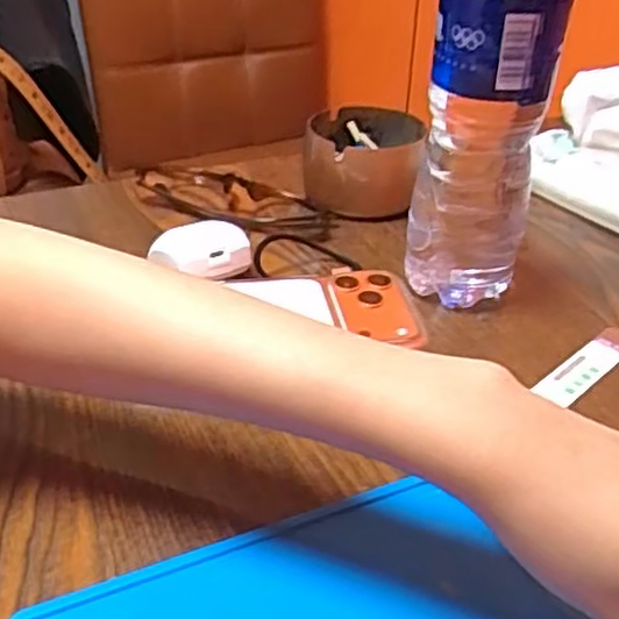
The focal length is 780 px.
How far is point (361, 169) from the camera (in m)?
0.531
